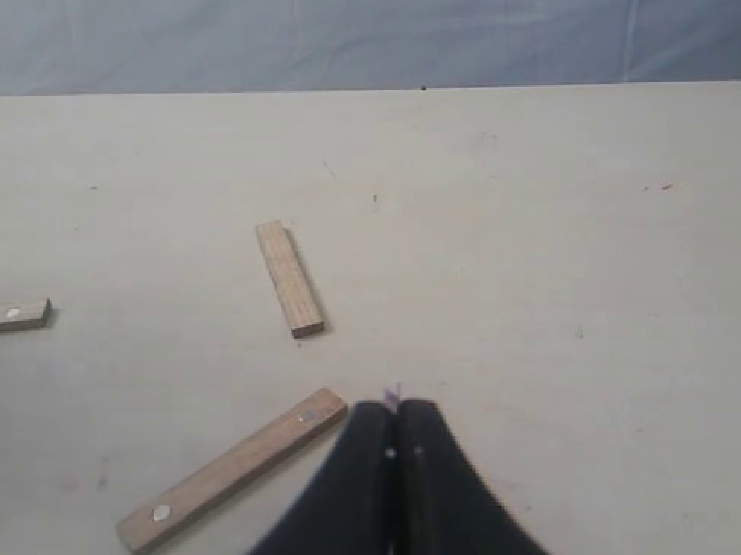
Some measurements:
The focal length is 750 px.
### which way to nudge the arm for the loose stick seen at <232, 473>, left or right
In this image, the loose stick seen at <232, 473> sits on the gripper's left.

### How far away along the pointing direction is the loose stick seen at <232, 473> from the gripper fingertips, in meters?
Projected onto the approach axis, the distance from the fingertips to the loose stick seen at <232, 473> comes to 0.176 m.

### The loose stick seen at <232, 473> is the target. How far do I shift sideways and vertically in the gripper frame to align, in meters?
In gripper coordinates, pointing the fingers straight at the loose stick seen at <232, 473> calls for a shift of 0.071 m left and 0.131 m down.

